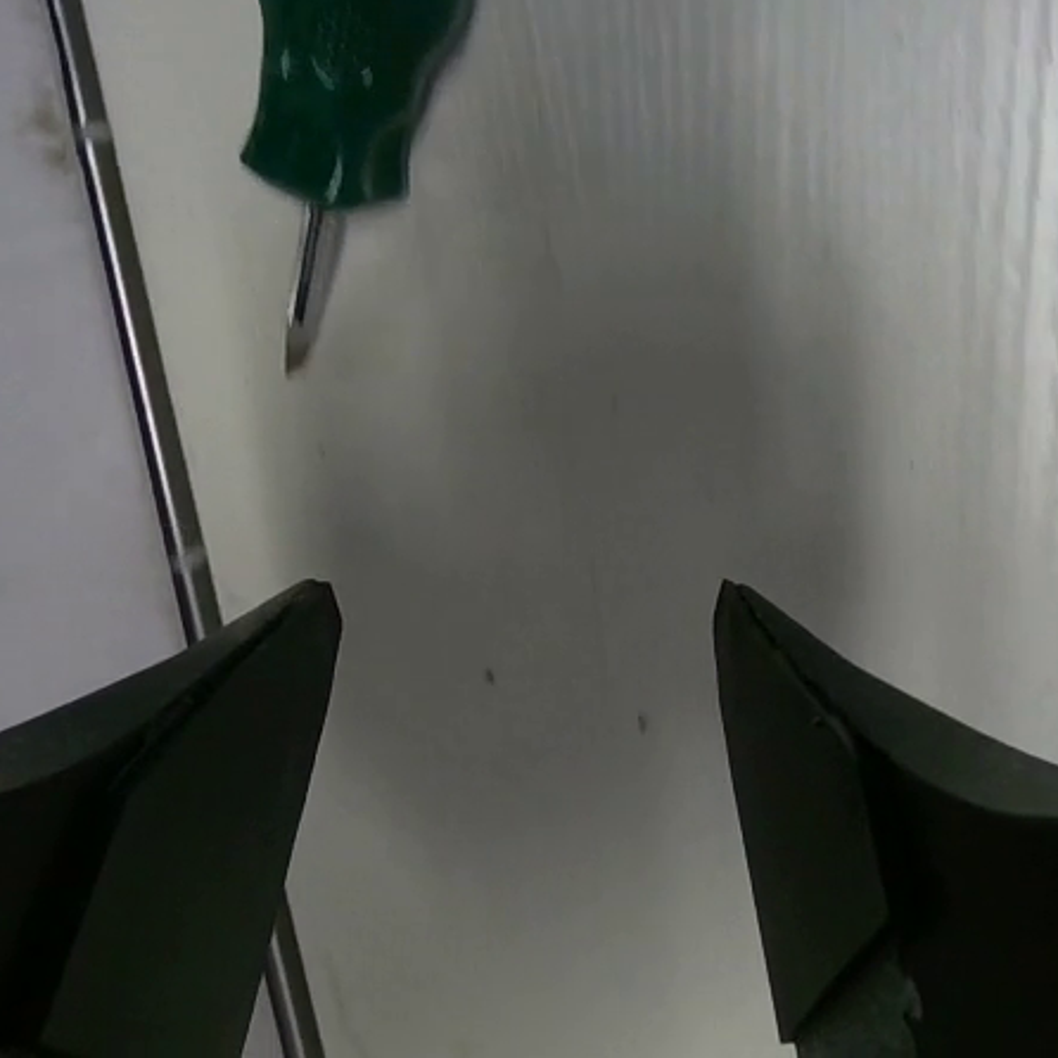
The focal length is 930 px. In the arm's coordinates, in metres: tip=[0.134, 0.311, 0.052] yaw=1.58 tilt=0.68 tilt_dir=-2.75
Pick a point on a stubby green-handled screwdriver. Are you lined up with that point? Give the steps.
Stubby green-handled screwdriver: pixel (364, 1)
Spot straight below the gripper: (588, 538)
Error right in the image ≈ -0.029 m
Error up in the image ≈ 0.093 m
Image right, in the arm's axes = (cos(yaw), sin(yaw)) = (cos(1.58), sin(1.58)) = (-0.009, 1.000)
Image up, in the arm's axes = (-sin(yaw), cos(yaw)) = (-1.000, -0.009)
Move = error right × image right + error up × image up = -0.029 × (-0.009, 1.000) + 0.093 × (-1.000, -0.009) = (-0.093, -0.030) m
Target = tip + move = (0.134, 0.311) + (-0.093, -0.030) = (0.041, 0.281) m
Length of the move = √((-0.093)² + (-0.030)²) = 0.098 m
Lined up (within 0.02 m)? 0.098 ≥ 0.02, so no
